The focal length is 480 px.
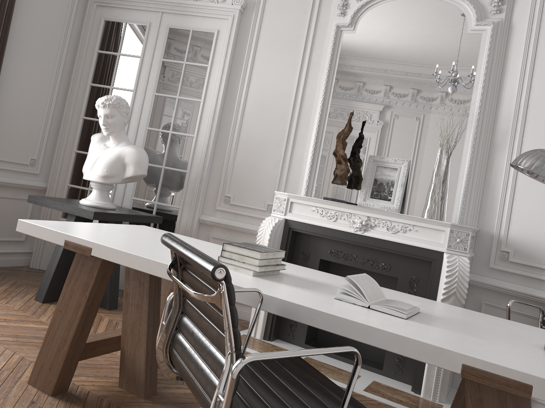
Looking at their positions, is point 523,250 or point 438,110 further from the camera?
point 438,110

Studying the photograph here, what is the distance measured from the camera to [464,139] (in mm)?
3544

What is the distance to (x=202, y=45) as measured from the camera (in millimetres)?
4355

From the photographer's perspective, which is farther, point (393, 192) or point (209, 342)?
point (393, 192)

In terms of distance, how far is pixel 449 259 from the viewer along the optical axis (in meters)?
3.11

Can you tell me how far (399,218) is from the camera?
3.34m

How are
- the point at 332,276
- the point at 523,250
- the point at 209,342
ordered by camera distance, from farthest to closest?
the point at 523,250, the point at 332,276, the point at 209,342

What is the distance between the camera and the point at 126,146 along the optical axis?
382 cm

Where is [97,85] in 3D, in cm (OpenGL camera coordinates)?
(-170, 115, -455)

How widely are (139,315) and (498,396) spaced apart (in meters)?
1.69

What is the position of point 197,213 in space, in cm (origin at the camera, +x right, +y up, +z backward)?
(-67, -9, -429)

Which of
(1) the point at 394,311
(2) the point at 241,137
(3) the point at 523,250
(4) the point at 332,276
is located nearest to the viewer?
(1) the point at 394,311

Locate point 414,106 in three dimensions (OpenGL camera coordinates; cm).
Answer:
(112, 78, -373)

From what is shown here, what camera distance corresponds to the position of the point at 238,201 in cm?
430

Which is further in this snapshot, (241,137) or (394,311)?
(241,137)

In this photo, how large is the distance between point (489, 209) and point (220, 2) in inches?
115

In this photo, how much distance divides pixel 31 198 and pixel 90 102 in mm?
1240

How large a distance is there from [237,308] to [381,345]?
2838 mm

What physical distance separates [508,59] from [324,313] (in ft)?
9.28

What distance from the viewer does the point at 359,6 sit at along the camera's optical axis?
3.95 metres

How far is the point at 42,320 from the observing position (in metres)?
3.25

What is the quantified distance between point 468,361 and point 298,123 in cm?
305

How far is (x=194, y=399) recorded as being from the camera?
2.53 m
